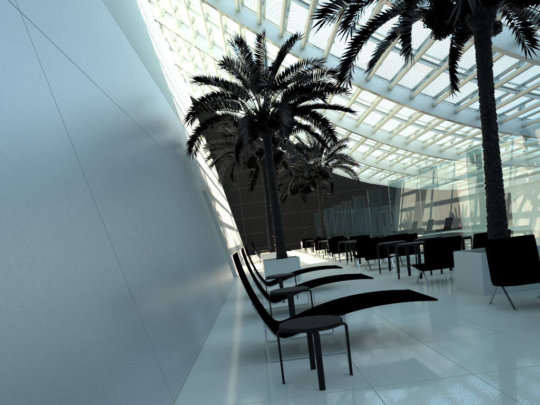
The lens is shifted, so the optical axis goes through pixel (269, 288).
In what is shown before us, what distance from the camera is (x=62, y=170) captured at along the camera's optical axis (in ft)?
10.5

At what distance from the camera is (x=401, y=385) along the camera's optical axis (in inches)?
143

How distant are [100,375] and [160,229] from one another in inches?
138

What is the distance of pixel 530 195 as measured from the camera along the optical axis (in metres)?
8.42

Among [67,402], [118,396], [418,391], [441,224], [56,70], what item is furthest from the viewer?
[441,224]

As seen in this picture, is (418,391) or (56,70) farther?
(56,70)

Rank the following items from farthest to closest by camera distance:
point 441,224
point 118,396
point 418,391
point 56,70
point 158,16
1. point 158,16
2. point 441,224
3. point 56,70
4. point 418,391
5. point 118,396

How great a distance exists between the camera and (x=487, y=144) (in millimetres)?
7331

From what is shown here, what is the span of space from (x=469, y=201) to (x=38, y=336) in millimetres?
9479

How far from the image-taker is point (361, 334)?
5.48 m

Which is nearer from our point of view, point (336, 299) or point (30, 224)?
point (30, 224)

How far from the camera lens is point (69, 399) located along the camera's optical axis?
7.30 feet

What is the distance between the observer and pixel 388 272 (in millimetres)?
11841

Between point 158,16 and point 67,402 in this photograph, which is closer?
point 67,402

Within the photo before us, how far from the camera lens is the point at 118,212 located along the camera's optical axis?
4.25 metres

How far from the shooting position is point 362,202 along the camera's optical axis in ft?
68.6

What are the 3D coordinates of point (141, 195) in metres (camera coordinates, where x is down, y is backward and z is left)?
(-1.09, -5.44, 1.53)

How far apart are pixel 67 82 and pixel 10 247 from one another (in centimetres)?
257

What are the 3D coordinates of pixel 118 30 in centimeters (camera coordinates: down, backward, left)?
(-482, -859, 283)

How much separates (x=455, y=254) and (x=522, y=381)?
4822 mm

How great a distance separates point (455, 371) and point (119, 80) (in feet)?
20.1

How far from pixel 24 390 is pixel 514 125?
2132cm

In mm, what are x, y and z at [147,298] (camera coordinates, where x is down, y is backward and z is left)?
(92, -4177, 1114)
